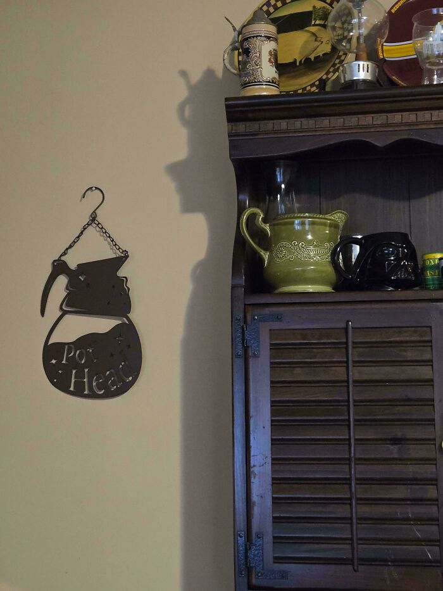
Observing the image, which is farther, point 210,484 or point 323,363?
point 210,484

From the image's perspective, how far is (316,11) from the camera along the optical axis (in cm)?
170

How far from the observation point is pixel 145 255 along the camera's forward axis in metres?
1.81

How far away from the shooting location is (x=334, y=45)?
1.58m

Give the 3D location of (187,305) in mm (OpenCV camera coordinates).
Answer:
(-90, 26, 1781)

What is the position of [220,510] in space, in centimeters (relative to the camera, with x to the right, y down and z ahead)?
(0, 53, 170)

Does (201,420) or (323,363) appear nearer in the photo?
(323,363)

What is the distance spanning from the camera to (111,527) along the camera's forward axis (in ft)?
5.73

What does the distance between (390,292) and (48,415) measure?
960mm

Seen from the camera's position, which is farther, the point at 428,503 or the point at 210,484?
the point at 210,484

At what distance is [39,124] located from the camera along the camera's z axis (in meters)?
1.92

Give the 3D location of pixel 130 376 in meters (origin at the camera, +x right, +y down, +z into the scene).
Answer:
(-0.24, 0.21, 1.78)

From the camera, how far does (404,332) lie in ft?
4.60

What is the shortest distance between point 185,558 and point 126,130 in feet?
3.70

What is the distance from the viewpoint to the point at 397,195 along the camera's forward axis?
1665 millimetres

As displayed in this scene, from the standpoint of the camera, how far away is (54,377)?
182 centimetres

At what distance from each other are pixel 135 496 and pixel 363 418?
0.67m

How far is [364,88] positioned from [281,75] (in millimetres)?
284

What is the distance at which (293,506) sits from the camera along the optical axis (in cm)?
140

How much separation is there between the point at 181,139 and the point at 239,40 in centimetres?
35

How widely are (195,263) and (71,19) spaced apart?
782mm
